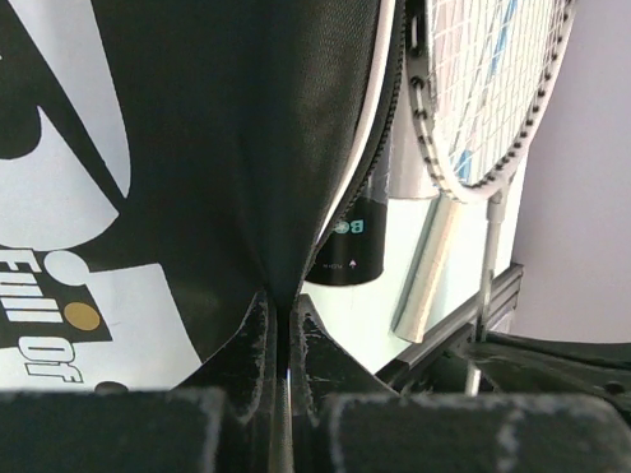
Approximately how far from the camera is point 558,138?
754 mm

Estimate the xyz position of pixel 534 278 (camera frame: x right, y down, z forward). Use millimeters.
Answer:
(362, 70, 837)

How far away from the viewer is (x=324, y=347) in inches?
3.93

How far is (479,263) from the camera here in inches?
26.81

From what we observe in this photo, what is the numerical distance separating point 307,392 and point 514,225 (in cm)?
77.2

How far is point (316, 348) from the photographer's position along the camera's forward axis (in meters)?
0.10

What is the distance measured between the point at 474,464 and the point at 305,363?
0.06m

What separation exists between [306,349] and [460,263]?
553mm

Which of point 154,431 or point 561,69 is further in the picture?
point 561,69

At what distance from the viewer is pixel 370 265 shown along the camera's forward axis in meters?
0.32

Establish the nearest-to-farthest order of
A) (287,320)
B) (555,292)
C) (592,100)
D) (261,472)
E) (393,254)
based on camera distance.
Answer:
(261,472) → (287,320) → (393,254) → (592,100) → (555,292)

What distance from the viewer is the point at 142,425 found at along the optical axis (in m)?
0.03

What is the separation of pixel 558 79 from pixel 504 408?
810mm

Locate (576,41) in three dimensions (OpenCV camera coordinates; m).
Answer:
(0.362, -0.270, 0.706)

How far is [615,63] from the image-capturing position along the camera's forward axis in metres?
0.69

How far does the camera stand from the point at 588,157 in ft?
2.42

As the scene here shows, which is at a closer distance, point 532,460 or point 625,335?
point 532,460

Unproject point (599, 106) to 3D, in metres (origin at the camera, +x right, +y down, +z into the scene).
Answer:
(0.396, -0.181, 0.711)

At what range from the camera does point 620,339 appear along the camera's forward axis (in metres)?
0.78

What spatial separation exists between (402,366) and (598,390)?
28.7 cm

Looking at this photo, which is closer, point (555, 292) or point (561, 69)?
point (561, 69)

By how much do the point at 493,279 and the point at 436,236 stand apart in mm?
307

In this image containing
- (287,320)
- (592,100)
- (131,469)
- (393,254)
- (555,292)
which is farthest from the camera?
(555,292)
